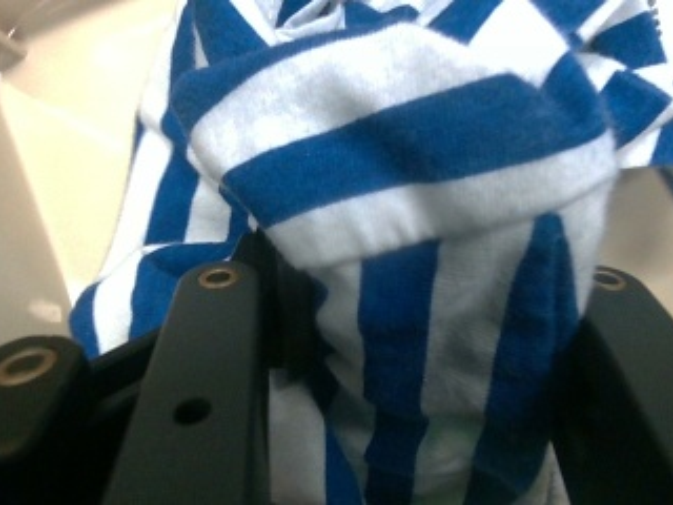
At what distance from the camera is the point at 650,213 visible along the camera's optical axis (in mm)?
121

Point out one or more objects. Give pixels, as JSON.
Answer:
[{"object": "striped cloth", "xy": [404, 177]}]

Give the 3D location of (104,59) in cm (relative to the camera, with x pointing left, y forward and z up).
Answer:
(6.6, 13.2, 5.5)

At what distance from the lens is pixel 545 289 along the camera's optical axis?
6.1cm

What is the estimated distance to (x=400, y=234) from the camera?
0.06 meters

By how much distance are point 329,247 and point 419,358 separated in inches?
0.88

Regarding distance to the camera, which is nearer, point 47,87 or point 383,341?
point 383,341

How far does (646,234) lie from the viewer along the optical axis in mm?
121

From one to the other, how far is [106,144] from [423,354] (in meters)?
0.11

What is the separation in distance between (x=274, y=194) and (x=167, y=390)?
2.9cm

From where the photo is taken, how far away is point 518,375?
67 millimetres

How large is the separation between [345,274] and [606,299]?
4.1cm

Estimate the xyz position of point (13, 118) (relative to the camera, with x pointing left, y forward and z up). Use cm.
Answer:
(9.0, 13.1, 3.8)

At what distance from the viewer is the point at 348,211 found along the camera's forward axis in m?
0.06

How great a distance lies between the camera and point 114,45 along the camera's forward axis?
0.13 meters

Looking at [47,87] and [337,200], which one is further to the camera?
[47,87]

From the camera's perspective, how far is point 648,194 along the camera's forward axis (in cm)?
12.2
